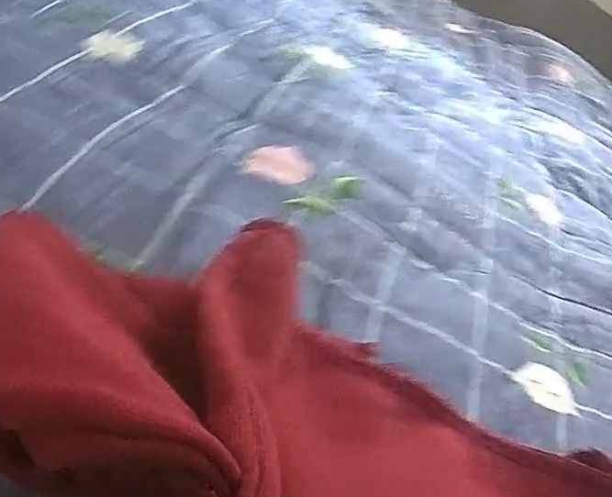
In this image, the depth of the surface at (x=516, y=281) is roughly 20.2 inches.
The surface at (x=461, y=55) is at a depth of 36.3 inches.
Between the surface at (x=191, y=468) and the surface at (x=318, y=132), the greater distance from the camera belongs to the surface at (x=318, y=132).
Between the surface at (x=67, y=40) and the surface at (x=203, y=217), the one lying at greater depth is the surface at (x=67, y=40).
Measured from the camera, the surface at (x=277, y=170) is 18.3 inches away.
